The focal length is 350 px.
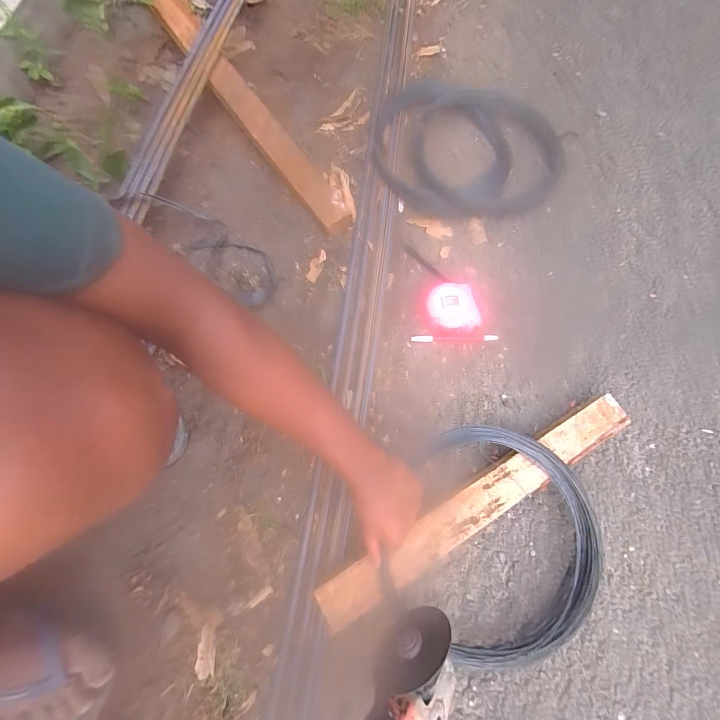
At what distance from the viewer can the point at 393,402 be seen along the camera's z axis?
565mm

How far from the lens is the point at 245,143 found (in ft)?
2.276

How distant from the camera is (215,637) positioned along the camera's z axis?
1.489 ft

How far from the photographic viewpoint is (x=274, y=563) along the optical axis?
48.6 centimetres

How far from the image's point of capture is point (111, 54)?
29.91 inches

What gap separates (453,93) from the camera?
71.8 centimetres

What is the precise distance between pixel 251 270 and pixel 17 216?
46.4cm

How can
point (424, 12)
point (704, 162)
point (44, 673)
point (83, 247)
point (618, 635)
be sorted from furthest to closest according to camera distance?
point (424, 12)
point (704, 162)
point (618, 635)
point (44, 673)
point (83, 247)

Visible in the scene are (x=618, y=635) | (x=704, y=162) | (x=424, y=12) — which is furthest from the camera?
(x=424, y=12)

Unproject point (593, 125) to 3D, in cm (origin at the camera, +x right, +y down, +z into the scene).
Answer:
(47.1, -47.3, 69.6)

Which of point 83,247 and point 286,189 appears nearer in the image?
point 83,247

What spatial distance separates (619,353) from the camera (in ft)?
1.897

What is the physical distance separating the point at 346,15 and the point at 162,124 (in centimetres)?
50.9

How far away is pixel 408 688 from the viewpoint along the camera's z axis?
13.50 inches

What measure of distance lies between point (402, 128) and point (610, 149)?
415 mm

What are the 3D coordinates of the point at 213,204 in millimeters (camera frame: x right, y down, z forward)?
(-281, -297, 660)

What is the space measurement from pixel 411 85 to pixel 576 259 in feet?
1.698

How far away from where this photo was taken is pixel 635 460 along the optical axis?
0.527 metres

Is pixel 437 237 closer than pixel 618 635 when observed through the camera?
No

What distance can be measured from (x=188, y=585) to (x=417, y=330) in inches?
20.13

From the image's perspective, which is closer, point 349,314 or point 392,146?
point 349,314

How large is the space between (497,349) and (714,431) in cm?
34.6

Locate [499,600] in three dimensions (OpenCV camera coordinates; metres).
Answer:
(0.193, 0.332, 0.478)
